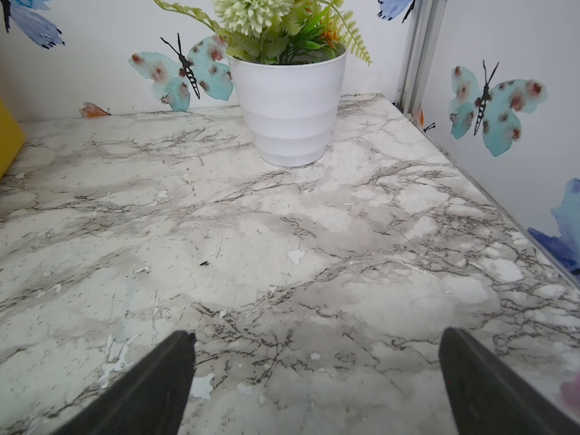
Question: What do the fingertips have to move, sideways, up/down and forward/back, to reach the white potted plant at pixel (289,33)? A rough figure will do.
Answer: left by 2 centimeters, up by 10 centimeters, forward by 21 centimeters

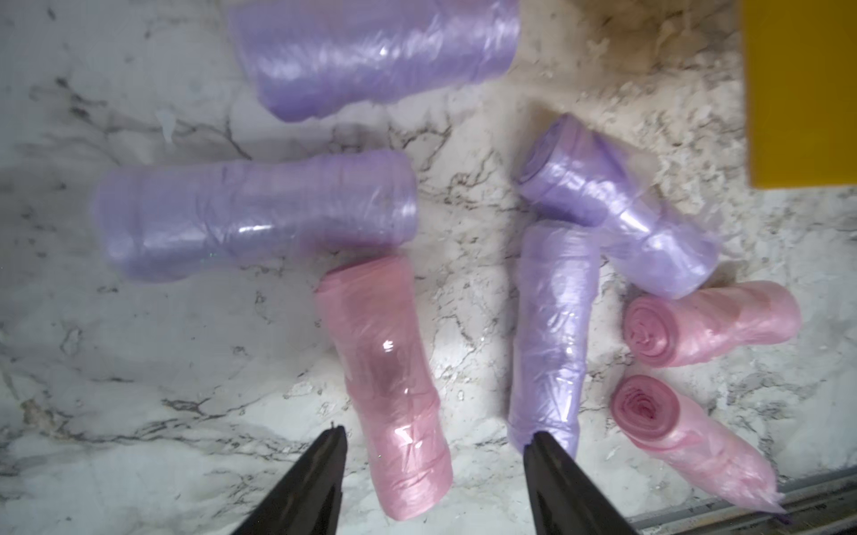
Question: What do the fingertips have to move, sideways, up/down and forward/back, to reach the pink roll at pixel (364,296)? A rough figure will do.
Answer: left by 3 centimeters, up by 3 centimeters, forward by 4 centimeters

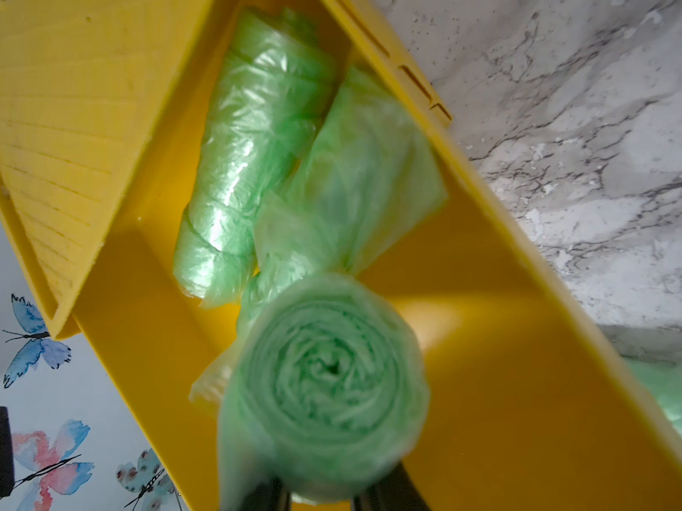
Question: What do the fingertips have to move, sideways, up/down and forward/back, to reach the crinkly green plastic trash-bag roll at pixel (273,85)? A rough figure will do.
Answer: left by 1 centimeter, up by 9 centimeters, forward by 4 centimeters

